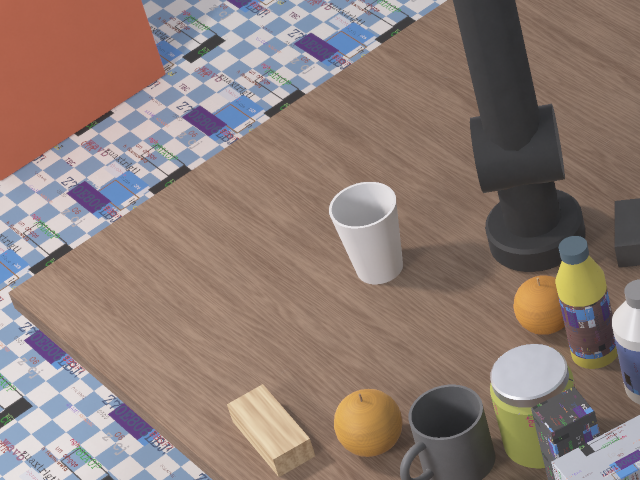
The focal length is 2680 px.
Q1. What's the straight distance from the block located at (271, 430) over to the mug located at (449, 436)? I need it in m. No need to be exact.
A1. 0.2 meters.

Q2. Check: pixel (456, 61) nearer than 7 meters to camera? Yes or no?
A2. Yes.

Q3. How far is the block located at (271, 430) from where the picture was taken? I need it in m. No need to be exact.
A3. 2.9 meters.

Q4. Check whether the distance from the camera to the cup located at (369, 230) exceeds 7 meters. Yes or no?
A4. No.

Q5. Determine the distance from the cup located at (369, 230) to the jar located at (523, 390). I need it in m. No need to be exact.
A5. 0.3 meters.

